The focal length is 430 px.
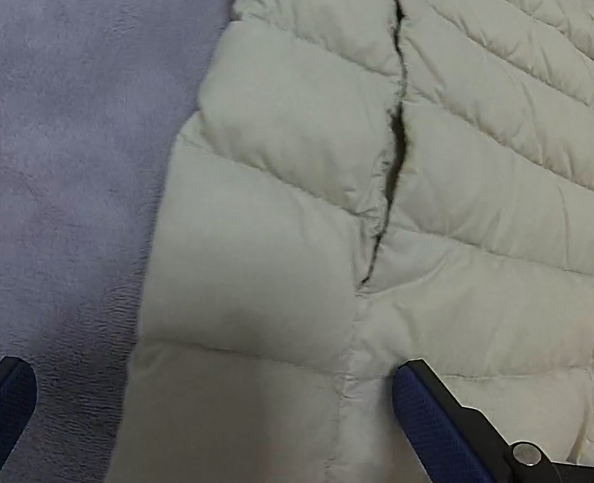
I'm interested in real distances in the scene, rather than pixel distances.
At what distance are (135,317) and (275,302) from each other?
55 millimetres

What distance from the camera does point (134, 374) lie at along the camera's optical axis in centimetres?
8.6

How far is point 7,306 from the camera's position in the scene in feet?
0.367

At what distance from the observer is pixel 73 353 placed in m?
0.117

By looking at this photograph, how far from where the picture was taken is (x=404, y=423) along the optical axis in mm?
104

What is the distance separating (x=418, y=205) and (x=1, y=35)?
0.156 m

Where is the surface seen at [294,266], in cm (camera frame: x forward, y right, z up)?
(9.9, 0.0, -0.6)

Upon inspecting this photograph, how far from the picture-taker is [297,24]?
0.107 m

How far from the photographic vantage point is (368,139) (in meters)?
0.110

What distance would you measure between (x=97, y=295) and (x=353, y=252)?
7.9cm

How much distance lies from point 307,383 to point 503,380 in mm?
80

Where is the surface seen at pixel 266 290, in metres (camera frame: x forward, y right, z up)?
(0.095, -0.007, -0.011)

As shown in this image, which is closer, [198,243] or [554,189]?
[198,243]

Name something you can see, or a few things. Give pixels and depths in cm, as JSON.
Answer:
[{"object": "cream quilted puffer jacket", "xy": [471, 126], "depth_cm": 13.5}]

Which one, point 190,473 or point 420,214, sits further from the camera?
point 420,214

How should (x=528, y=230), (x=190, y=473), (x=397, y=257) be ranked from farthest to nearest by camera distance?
(x=528, y=230), (x=397, y=257), (x=190, y=473)

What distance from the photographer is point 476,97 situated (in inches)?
5.40

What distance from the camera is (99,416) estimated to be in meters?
0.117
